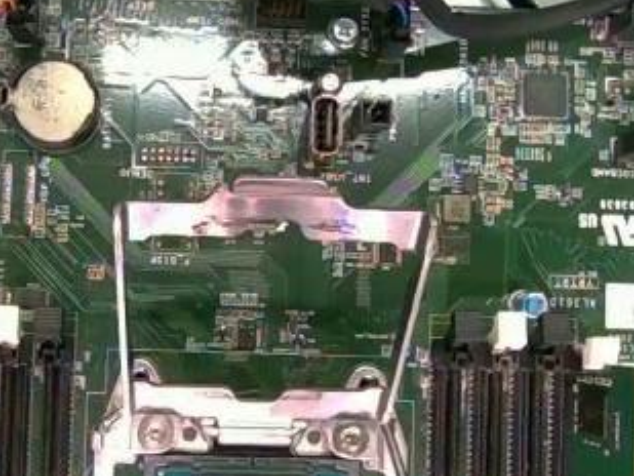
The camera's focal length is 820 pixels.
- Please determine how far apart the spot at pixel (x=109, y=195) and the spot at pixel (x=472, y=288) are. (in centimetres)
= 9.3
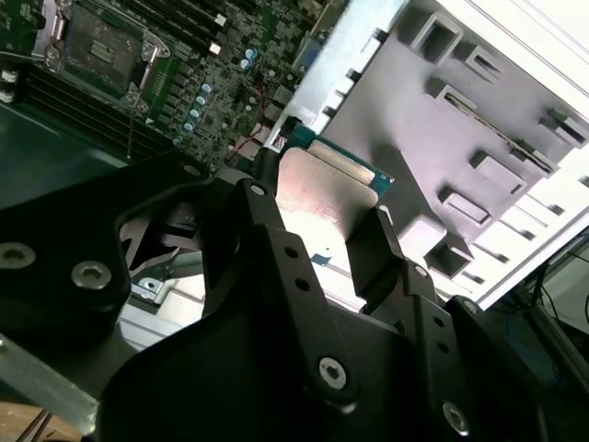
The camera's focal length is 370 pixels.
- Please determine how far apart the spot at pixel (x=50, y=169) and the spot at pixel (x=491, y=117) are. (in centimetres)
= 40.1
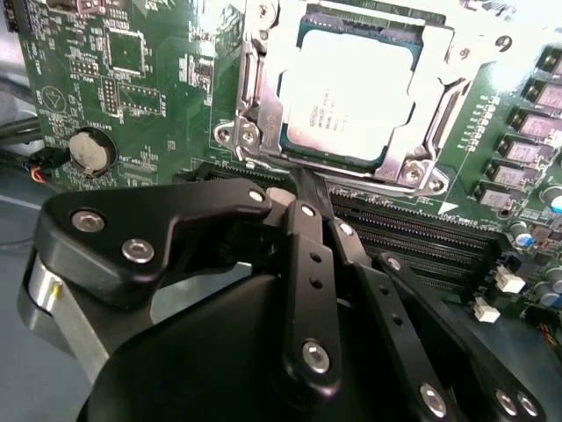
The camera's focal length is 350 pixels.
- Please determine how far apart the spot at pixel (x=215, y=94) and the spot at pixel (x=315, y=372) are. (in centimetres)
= 11.9
